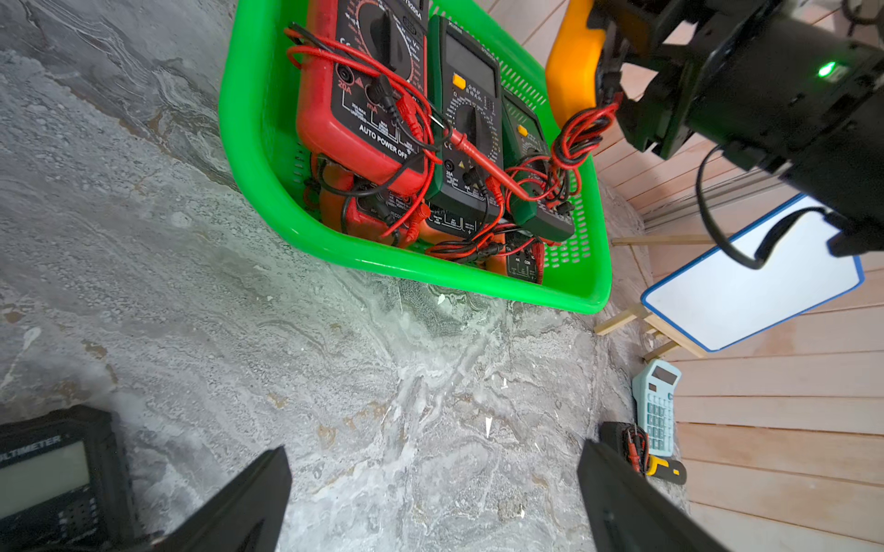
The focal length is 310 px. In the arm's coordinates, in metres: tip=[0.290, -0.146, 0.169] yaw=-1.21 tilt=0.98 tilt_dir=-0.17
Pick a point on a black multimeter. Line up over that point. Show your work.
Black multimeter: pixel (69, 485)
Spot straight below the gripper: (297, 424)
Gap right in the picture ≈ -0.098 m
Gap up in the picture ≈ -0.016 m
Picture right, in the arm's axes = (cos(yaw), sin(yaw)) = (cos(-1.21), sin(-1.21)) = (0.353, -0.936)
Picture up, in the arm's axes = (-sin(yaw), cos(yaw)) = (0.936, 0.353)
Move = gap right × picture right + gap up × picture up = -0.098 × (0.353, -0.936) + (-0.016) × (0.936, 0.353) = (-0.050, 0.086) m
Target = tip + move = (0.290, -0.146) + (-0.050, 0.086) = (0.240, -0.060) m
Length of the move = √((-0.050)² + 0.086²) = 0.099 m
Already lined up (within 0.02 m)? 0.099 ≥ 0.02, so no
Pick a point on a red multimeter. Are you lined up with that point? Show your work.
Red multimeter: pixel (348, 131)
Spot straight below the gripper: (297, 424)
Gap right in the picture ≈ -0.022 m (as if seen from straight overhead; perspective puts the point's pixel right of the landing spot)
Gap up in the picture ≈ 0.140 m
Picture right, in the arm's axes = (cos(yaw), sin(yaw)) = (cos(-1.21), sin(-1.21)) = (0.353, -0.936)
Picture up, in the arm's axes = (-sin(yaw), cos(yaw)) = (0.936, 0.353)
Move = gap right × picture right + gap up × picture up = -0.022 × (0.353, -0.936) + 0.140 × (0.936, 0.353) = (0.123, 0.070) m
Target = tip + move = (0.290, -0.146) + (0.123, 0.070) = (0.413, -0.076) m
Length of the move = √(0.123² + 0.070²) = 0.142 m
Lined up (within 0.02 m)? 0.142 ≥ 0.02, so no
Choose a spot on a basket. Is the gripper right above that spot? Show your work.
Basket: pixel (256, 139)
Spot straight below the gripper: (297, 424)
Gap right in the picture ≈ -0.060 m
Gap up in the picture ≈ 0.124 m
Picture right, in the arm's axes = (cos(yaw), sin(yaw)) = (cos(-1.21), sin(-1.21)) = (0.353, -0.936)
Picture up, in the arm's axes = (-sin(yaw), cos(yaw)) = (0.936, 0.353)
Move = gap right × picture right + gap up × picture up = -0.060 × (0.353, -0.936) + 0.124 × (0.936, 0.353) = (0.095, 0.100) m
Target = tip + move = (0.290, -0.146) + (0.095, 0.100) = (0.385, -0.046) m
Length of the move = √(0.095² + 0.100²) = 0.138 m
Lined up (within 0.02 m)? 0.138 ≥ 0.02, so no
